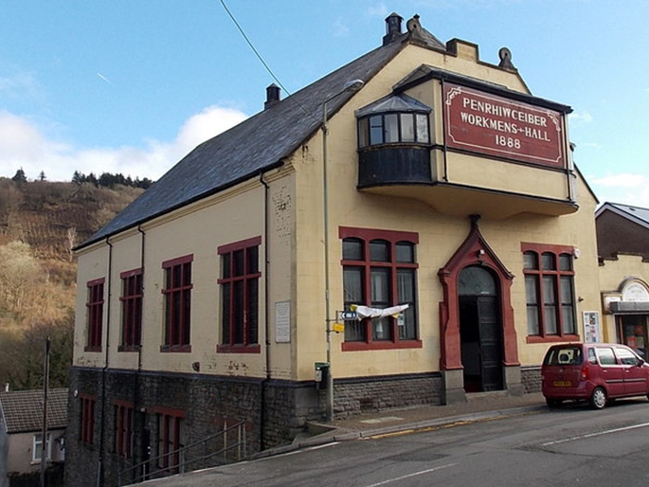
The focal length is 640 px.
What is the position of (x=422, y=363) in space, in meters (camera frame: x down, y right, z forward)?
(3.24, 2.63, 17.39)

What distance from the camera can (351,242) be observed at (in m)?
16.8

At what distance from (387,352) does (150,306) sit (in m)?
10.2

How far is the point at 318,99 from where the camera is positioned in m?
20.7

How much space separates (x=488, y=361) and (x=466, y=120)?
713cm

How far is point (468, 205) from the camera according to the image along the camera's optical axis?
18.5 metres

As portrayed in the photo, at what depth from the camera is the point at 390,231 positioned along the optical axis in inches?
687

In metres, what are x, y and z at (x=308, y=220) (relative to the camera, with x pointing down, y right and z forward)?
(-0.58, -0.40, 15.85)

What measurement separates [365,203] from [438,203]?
2.25 meters

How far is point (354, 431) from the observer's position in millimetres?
13433

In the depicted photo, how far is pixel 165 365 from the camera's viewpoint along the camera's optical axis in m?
21.5

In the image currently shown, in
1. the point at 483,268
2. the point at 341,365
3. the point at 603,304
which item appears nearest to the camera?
the point at 341,365

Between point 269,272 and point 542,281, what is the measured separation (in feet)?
31.7

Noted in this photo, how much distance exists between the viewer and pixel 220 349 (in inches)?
724

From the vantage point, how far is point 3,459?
1373 inches

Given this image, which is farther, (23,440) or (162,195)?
(23,440)

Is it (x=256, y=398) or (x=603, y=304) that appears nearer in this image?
(x=256, y=398)

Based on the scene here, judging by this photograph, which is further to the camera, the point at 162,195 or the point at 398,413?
the point at 162,195

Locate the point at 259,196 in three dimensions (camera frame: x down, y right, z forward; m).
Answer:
(-1.27, -1.78, 17.23)

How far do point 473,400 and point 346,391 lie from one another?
450 centimetres

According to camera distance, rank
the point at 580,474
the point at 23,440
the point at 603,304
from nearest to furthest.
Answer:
the point at 580,474 → the point at 603,304 → the point at 23,440

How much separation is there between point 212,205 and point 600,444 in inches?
493

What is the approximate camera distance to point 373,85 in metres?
18.0
